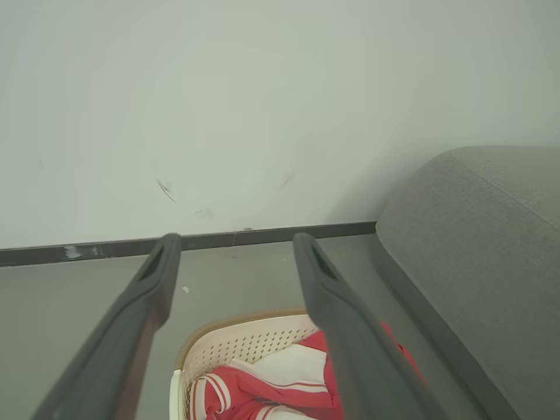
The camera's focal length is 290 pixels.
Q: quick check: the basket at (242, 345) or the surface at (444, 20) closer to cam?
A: the basket at (242, 345)
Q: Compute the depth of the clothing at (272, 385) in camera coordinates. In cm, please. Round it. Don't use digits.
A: forty-one centimetres
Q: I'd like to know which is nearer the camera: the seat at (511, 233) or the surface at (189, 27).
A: the surface at (189, 27)
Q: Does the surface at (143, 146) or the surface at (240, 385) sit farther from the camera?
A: the surface at (143, 146)
